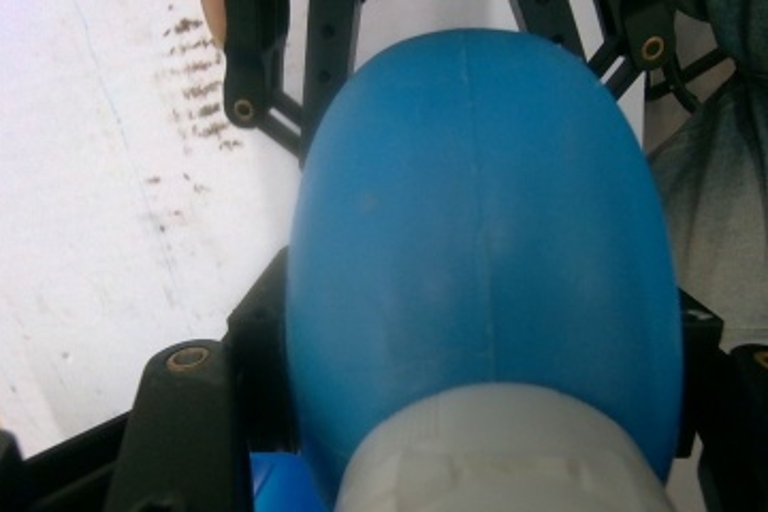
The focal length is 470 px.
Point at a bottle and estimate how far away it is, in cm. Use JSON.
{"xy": [478, 214], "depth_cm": 6.7}
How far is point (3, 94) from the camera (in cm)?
28.1
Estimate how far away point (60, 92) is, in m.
0.28
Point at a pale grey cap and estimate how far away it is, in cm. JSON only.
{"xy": [500, 457], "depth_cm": 5.1}
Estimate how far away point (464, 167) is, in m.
0.07
